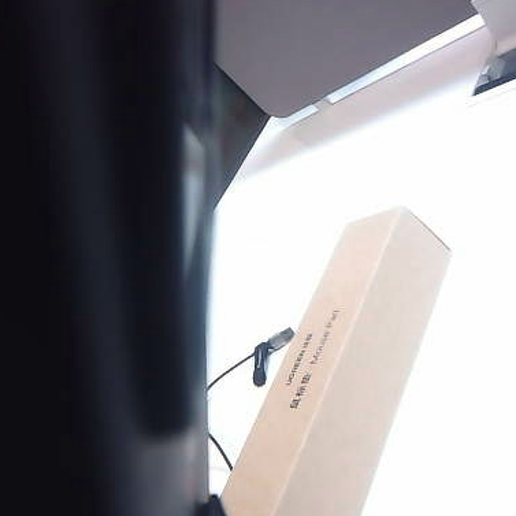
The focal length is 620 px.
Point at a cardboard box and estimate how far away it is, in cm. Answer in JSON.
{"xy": [296, 492], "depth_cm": 40.1}
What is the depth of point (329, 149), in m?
0.870
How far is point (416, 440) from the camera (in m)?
0.430
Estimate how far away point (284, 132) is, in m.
1.075
